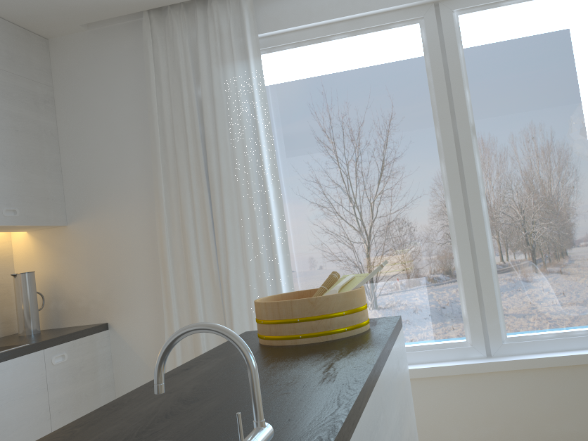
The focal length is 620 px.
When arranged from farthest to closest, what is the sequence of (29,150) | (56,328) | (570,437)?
(56,328), (29,150), (570,437)

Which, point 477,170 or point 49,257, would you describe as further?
point 49,257

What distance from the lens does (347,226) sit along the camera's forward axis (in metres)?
3.46

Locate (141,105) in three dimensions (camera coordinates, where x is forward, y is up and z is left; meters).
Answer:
(3.67, 0.68, 0.90)

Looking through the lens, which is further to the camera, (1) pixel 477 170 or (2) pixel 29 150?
(2) pixel 29 150

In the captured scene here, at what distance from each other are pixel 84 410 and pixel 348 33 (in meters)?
2.50

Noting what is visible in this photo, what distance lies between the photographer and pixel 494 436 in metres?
3.18

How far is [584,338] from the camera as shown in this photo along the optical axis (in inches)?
123

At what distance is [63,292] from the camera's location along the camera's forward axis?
3.78 metres

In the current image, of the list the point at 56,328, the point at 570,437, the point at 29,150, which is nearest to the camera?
the point at 570,437

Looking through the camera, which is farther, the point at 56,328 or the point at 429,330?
the point at 56,328

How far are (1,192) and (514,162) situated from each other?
2.68 m

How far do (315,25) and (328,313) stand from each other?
207 cm

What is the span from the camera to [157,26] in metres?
3.60

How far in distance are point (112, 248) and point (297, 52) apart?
1578mm

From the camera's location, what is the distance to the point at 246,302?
339 centimetres

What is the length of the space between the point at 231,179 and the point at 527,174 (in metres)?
1.59

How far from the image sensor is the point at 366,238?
3434 millimetres

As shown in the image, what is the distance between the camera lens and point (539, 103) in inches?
127

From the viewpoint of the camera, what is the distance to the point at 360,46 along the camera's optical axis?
3.45m

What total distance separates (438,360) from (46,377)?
1.99 m

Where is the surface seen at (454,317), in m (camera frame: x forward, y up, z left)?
(3.32, -0.52, -0.86)

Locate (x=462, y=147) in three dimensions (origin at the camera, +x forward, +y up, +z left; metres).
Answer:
(3.28, 0.39, -0.90)
